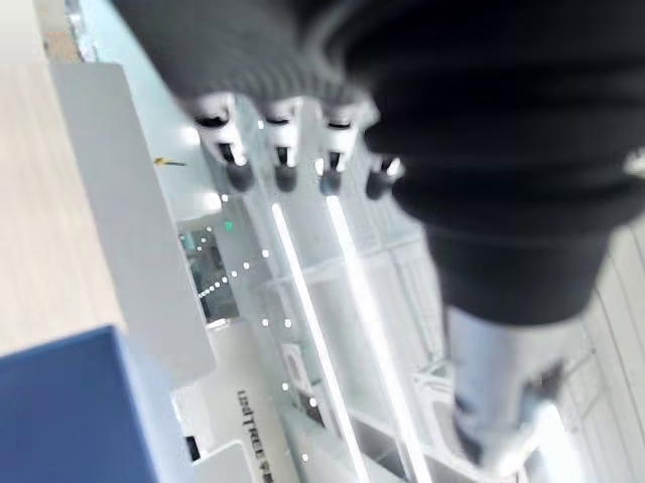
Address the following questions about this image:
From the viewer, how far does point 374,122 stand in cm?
6.3

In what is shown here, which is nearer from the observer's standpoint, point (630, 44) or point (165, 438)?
point (630, 44)

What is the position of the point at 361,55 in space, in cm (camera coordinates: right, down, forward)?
(0.5, -3.0, 4.7)

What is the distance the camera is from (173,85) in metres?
0.07

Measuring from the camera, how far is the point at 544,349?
0.253ft

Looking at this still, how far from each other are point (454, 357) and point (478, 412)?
27 mm

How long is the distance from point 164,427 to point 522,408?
0.361ft

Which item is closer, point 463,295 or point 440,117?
point 440,117

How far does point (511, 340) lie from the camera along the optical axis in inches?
3.00

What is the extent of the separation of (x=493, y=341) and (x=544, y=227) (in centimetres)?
3.6

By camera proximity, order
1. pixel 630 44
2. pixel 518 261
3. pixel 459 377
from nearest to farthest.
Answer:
pixel 630 44 < pixel 518 261 < pixel 459 377

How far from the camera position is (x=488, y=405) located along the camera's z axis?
99 millimetres

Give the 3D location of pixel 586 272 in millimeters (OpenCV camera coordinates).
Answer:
(53, 5, 63)

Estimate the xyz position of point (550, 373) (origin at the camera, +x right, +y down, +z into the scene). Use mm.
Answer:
(71, 41, 97)

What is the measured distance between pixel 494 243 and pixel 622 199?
2.1 cm

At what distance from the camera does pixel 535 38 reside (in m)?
0.04

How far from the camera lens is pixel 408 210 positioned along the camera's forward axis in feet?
0.25

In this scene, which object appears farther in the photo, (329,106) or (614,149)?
(329,106)

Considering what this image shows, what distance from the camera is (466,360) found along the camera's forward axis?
0.09m

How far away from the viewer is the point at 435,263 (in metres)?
0.08

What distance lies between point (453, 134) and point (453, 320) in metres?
0.06

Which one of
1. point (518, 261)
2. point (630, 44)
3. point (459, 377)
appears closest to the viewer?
point (630, 44)

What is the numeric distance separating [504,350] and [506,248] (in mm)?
33
